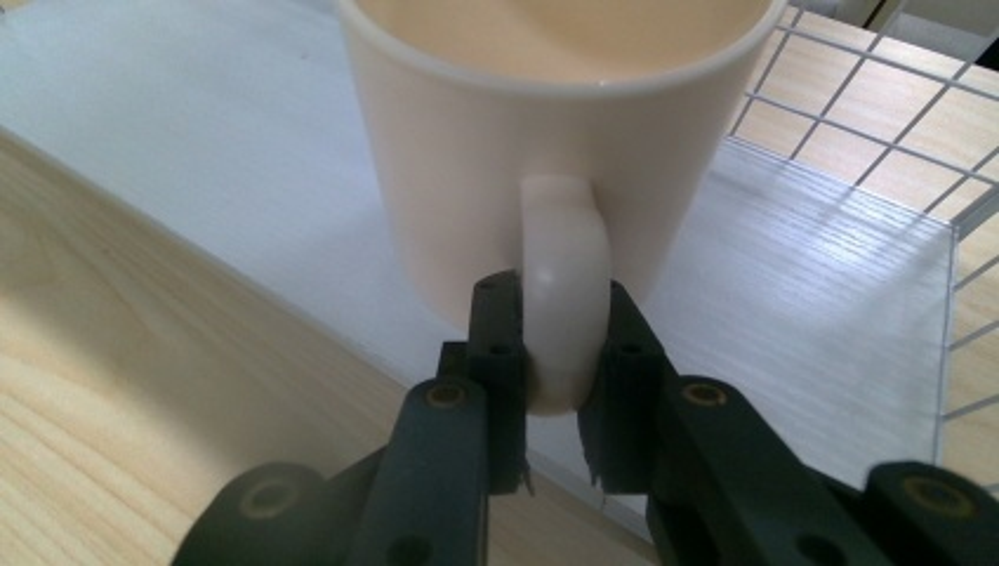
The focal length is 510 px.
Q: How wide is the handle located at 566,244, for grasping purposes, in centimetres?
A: Roughly 1.2cm
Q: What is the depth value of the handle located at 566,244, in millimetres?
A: Roughly 72mm
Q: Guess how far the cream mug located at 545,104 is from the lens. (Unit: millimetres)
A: Roughly 70mm
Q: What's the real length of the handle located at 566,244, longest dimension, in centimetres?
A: Roughly 3.8cm
